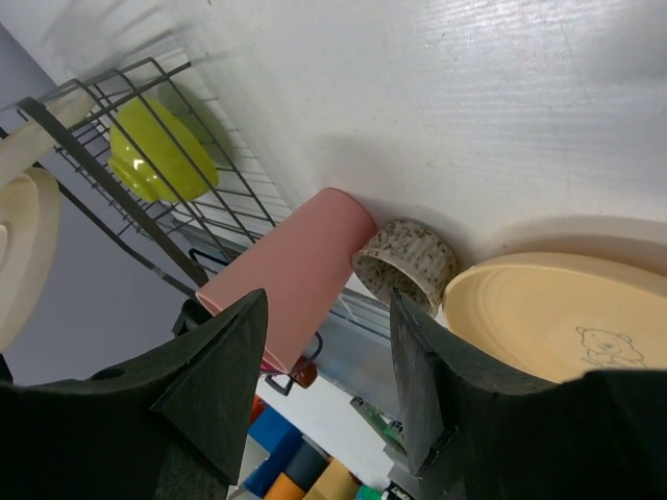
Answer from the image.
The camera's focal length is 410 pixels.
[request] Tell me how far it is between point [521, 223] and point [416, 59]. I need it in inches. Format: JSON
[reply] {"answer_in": 4.0}
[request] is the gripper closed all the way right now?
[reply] No, it's open.
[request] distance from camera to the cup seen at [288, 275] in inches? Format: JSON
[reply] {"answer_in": 11.0}
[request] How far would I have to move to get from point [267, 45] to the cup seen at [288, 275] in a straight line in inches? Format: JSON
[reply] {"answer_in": 5.7}
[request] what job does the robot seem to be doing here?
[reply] Handling dishes, probably picking up a cup.
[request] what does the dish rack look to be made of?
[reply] It looks like dark metal wire.
